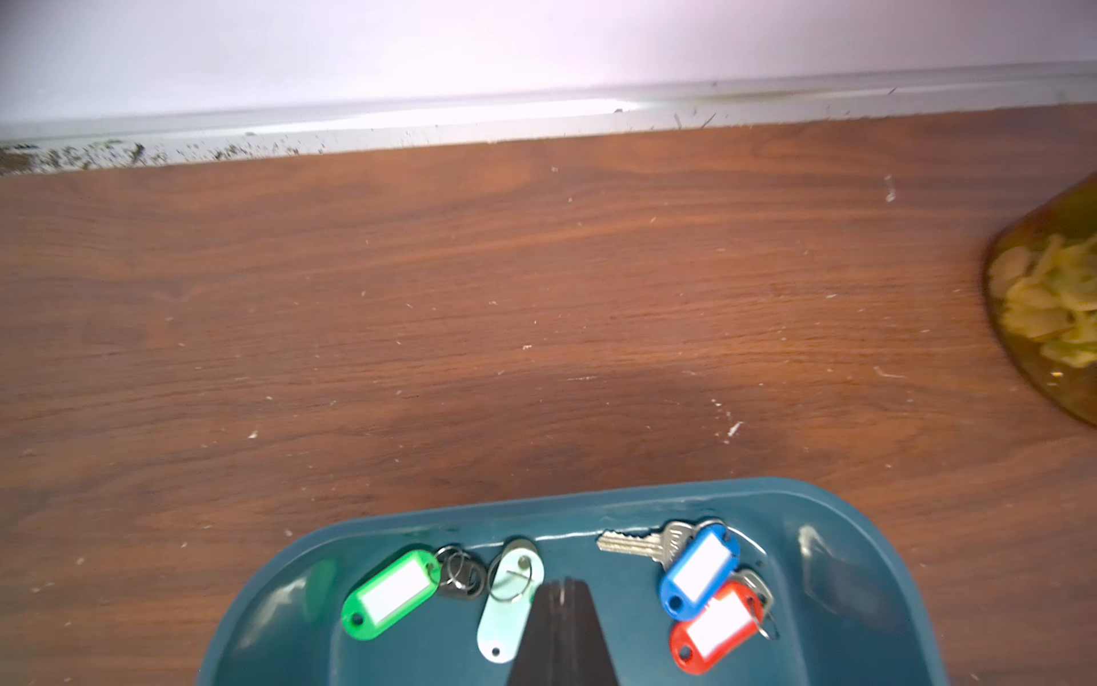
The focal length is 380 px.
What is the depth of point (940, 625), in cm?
19.2
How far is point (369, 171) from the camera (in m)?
0.252
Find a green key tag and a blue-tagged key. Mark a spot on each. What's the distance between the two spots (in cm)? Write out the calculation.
Green key tag: at (379, 603), depth ≈ 17.5 cm
Blue-tagged key: at (706, 563), depth ≈ 18.3 cm
Gap across the image ≈ 15.2 cm
Depth gap = 18.3 − 17.5 = 0.8 cm
Straight-line distance = √(gap across the image² + depth gap²) = √(15.2² + 0.8²) = 15.2 cm
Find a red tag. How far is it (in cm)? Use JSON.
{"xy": [703, 639], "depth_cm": 17.7}
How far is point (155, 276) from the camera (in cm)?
22.7
